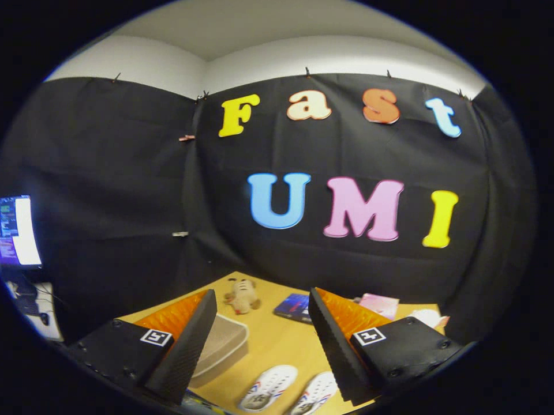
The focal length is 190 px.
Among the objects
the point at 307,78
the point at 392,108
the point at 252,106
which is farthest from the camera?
the point at 252,106

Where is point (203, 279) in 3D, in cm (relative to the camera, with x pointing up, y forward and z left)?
(-55.9, 112.2, 49.0)

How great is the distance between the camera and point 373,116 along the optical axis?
78.4 cm

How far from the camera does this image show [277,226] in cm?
100.3

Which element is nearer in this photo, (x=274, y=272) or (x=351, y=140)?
(x=351, y=140)

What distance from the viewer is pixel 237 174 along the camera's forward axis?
112.5cm

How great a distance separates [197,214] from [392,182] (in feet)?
3.843

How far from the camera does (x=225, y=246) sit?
117.3 centimetres

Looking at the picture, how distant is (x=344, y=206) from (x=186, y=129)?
1268 mm

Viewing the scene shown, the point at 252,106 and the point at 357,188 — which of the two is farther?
the point at 252,106

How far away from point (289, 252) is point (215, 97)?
145.6 cm

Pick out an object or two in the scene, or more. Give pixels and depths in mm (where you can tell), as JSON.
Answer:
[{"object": "pale grey storage box", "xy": [224, 340]}, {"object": "wooden table", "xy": [268, 340], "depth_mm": 475}, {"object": "pink card", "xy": [379, 305], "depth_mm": 539}, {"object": "small plush toy", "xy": [243, 296], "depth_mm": 684}, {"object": "dark blue booklet", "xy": [294, 306], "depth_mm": 641}, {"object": "lit monitor", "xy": [14, 231]}]

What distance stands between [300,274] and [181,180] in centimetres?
103.1

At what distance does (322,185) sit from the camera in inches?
35.53

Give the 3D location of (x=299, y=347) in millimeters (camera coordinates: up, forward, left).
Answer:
(-502, 430, -80)

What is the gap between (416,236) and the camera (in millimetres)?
694

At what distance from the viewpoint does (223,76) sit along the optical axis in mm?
1335

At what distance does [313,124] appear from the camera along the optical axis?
0.924m
